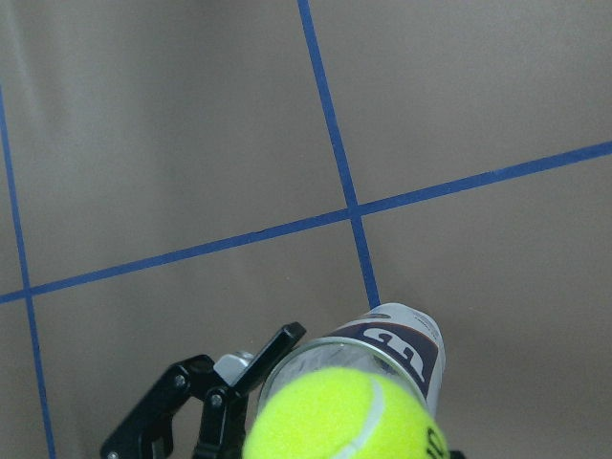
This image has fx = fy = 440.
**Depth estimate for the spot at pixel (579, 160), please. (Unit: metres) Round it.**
About 0.35 m

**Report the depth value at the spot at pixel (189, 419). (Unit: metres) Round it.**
About 0.45 m

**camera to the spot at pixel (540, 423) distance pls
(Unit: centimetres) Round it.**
About 35 cm

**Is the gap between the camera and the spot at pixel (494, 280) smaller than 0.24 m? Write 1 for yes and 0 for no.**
0

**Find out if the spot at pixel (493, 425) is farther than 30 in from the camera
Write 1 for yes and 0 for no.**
0

